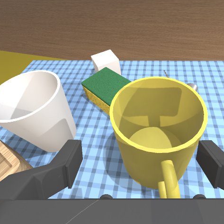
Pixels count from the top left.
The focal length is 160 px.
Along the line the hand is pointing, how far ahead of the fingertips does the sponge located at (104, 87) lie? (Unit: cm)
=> 15.6
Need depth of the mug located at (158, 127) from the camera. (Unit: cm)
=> 24.0
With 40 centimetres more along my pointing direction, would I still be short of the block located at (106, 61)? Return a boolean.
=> False
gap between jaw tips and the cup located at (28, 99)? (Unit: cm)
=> 19.0
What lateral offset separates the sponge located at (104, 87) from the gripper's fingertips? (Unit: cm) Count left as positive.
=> 4.6
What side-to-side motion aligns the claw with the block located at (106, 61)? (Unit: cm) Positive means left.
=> 4.8
